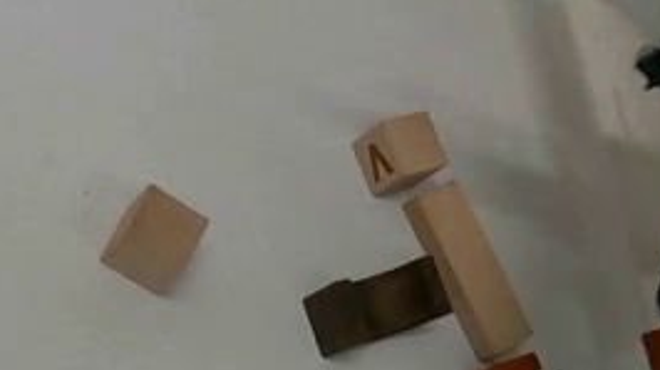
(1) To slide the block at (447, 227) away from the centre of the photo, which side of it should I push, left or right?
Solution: Left.
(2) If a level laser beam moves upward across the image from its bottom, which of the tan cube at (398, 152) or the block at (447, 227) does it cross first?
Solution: The block.
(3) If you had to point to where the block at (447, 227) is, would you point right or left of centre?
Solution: Right.
